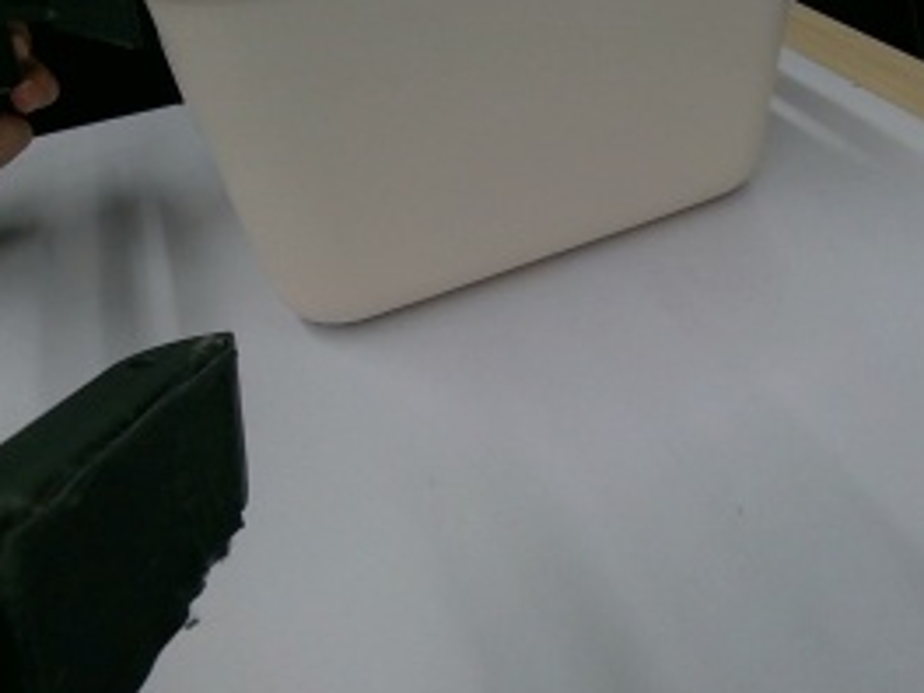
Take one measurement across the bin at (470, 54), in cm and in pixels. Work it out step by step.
True span: about 23.9 cm
Edge pixels: (183, 101), (768, 101)
Span in the image = 768 - 183 = 585 px
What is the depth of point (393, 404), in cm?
29.5
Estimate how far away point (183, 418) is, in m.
0.076
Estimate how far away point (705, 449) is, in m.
0.268
